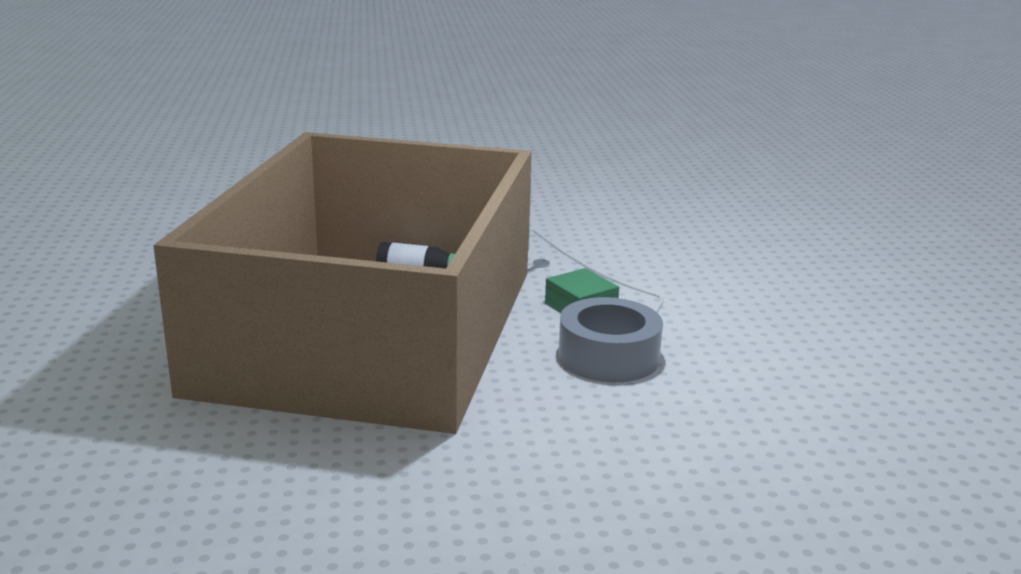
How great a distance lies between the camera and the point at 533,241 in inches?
58.84

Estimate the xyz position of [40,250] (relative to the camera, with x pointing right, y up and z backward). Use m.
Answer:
(-0.635, 0.049, -1.420)

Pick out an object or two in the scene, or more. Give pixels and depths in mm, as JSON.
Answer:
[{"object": "key", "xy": [538, 265], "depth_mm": 1410}]

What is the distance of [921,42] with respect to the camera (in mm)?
2898

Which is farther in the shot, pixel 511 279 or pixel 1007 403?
pixel 511 279

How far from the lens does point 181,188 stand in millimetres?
1661

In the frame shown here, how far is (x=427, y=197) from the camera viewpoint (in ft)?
4.454

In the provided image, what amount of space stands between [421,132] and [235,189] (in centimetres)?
84.9

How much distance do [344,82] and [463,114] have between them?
36.1 cm

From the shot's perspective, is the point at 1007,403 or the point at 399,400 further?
the point at 1007,403

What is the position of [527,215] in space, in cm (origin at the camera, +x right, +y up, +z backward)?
(2.2, 9.1, -134.1)

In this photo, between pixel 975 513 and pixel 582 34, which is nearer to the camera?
pixel 975 513

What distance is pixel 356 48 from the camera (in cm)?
264.5

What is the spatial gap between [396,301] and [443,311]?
45 millimetres

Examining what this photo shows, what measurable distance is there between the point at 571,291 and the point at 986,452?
48.2 centimetres

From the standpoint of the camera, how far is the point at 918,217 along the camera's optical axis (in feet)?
5.340

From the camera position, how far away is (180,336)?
104.7 cm

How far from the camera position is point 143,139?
1896 mm
